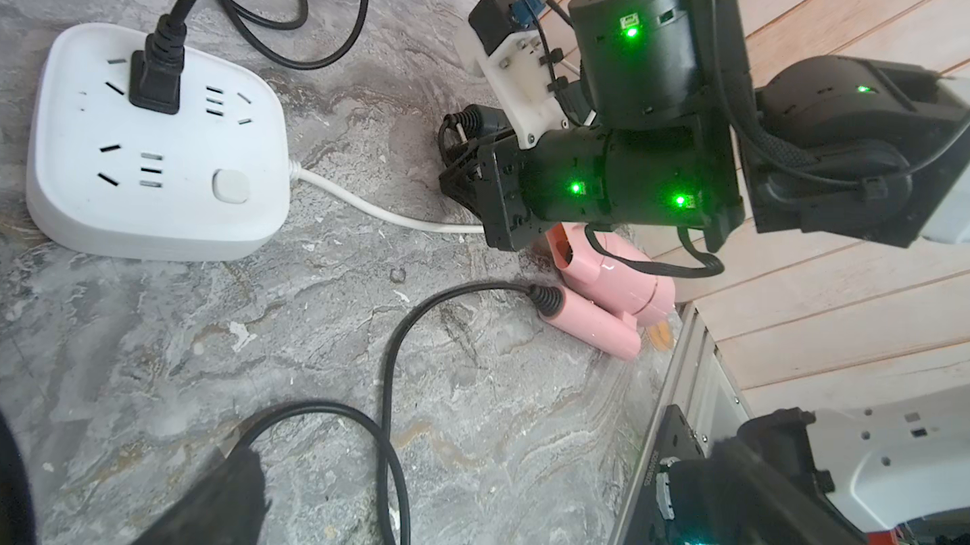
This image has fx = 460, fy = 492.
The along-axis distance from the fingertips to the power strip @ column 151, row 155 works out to 4.8 in.
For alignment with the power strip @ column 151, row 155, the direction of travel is left.
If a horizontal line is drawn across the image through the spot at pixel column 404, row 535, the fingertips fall above it.
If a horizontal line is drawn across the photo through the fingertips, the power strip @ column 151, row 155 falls above it.
